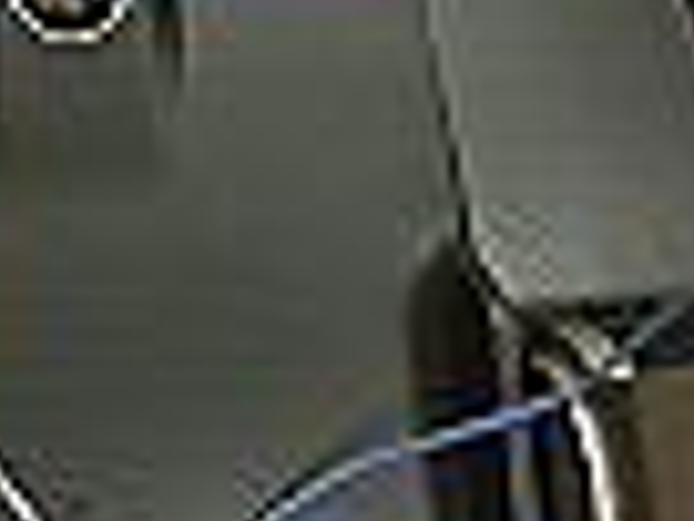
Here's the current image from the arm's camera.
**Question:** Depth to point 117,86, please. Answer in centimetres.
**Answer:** 43.5 cm.

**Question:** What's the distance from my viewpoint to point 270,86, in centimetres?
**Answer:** 44.6 cm.

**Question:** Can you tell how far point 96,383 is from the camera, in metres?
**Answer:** 0.408 m.

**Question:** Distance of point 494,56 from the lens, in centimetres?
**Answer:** 51.3 cm.

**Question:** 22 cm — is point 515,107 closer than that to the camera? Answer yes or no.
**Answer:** No.

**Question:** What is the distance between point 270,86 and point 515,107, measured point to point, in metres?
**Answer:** 0.142 m.

